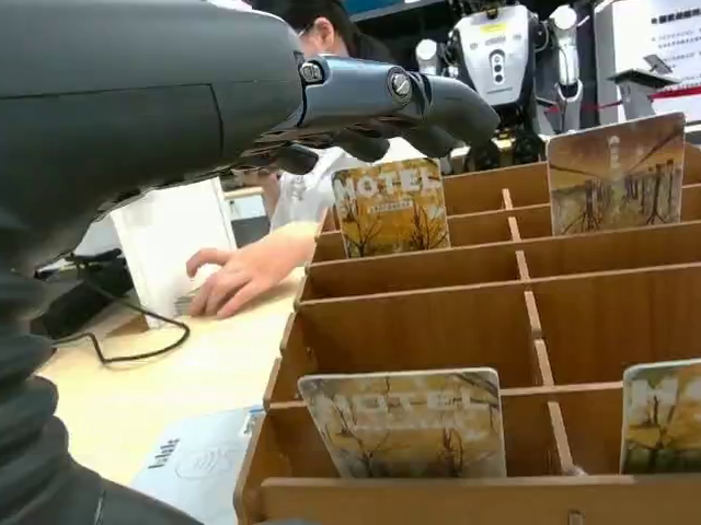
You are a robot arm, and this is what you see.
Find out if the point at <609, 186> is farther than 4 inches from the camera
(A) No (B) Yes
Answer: B
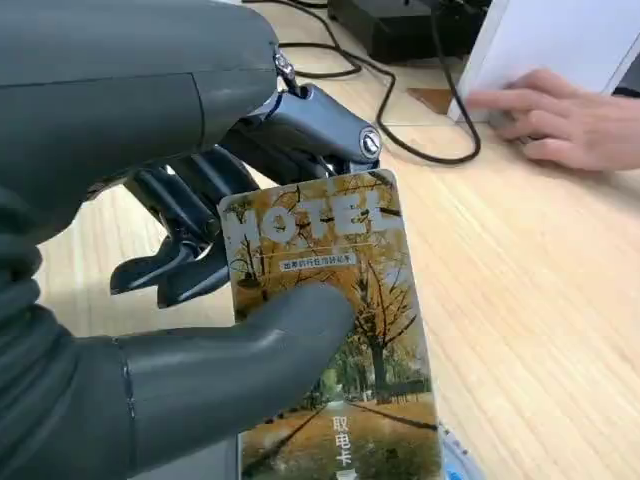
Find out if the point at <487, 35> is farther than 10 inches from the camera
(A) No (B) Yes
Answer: B
